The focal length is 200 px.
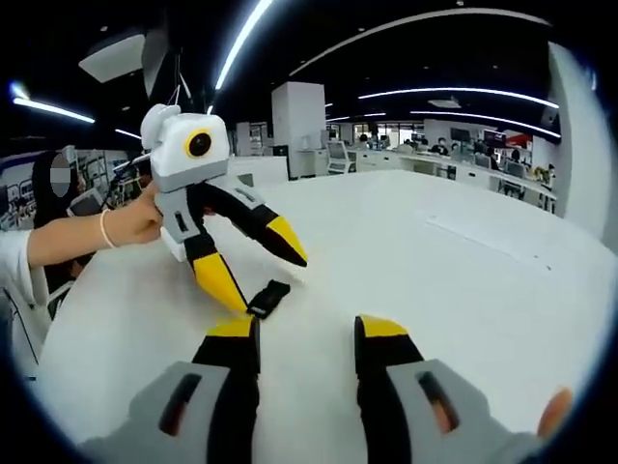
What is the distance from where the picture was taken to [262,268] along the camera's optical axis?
19.9cm

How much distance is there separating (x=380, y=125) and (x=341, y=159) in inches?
129.05

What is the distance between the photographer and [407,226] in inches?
10.92

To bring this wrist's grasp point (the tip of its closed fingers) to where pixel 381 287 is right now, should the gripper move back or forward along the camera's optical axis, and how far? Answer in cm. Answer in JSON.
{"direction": "forward", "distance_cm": 3.4}

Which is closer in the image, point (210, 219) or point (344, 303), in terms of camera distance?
point (344, 303)

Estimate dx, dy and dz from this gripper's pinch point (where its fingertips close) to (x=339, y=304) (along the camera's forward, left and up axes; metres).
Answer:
(0.020, -0.013, 0.000)

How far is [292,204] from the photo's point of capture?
40.3 centimetres

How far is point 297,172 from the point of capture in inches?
182.07

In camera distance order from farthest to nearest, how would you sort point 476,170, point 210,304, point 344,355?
point 476,170 > point 210,304 > point 344,355

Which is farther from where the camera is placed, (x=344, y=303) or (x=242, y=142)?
(x=242, y=142)

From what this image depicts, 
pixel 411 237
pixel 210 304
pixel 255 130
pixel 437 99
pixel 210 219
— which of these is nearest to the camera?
pixel 210 304

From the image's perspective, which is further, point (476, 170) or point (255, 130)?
point (255, 130)

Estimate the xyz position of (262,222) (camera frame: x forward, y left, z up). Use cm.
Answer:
(16.1, 3.7, 0.7)

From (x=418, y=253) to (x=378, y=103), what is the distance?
244.75 inches

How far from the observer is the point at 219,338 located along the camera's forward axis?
0.265 ft

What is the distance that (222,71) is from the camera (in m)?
2.817

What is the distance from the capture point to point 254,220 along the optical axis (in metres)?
0.163

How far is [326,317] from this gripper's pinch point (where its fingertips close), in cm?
1.0

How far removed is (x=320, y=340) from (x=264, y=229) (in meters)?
0.095

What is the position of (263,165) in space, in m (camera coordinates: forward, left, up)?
(2.038, 0.477, 0.698)

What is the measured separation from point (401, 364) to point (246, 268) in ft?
0.560

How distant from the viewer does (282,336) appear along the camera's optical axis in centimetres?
12.1

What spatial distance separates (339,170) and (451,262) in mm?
3170

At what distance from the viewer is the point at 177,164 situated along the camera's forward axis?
0.125 meters

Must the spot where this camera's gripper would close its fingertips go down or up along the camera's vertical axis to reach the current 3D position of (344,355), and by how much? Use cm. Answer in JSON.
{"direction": "down", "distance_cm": 1.9}

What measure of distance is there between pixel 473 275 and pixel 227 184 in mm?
260

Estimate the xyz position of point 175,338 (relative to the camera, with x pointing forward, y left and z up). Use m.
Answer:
(0.110, 0.098, -0.079)
